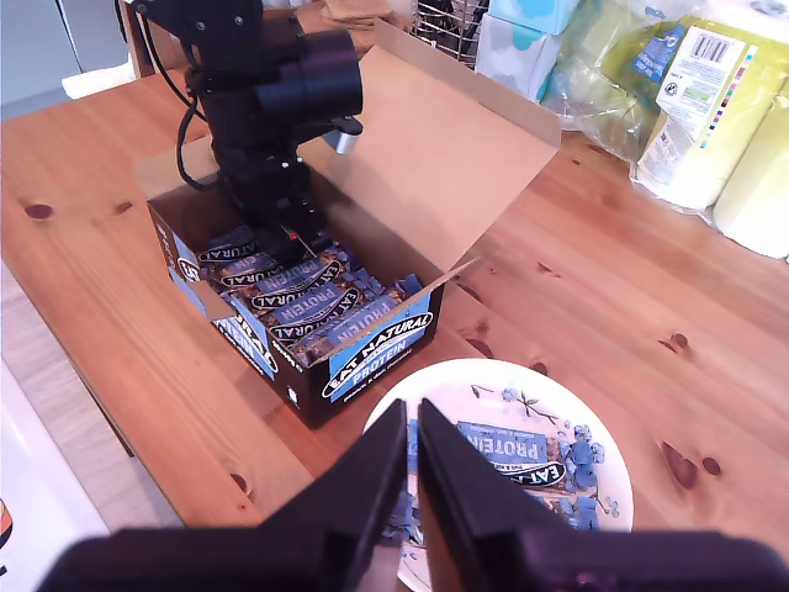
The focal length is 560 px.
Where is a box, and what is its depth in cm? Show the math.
Location: (515, 56)
Endpoints: (478, 47), (550, 70)
Size in the image = sqrt((550 - 478)**2 + (70 - 47)**2) = 76 px
True size ~ 10.2 cm
Depth = focal length * true size / size in the image = 560 * 10.2 / 76 = 75.2 cm
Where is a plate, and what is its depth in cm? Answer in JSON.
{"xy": [477, 391], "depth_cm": 45.9}
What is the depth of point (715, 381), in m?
0.506
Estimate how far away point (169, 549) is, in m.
0.055
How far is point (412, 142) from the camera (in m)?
0.506
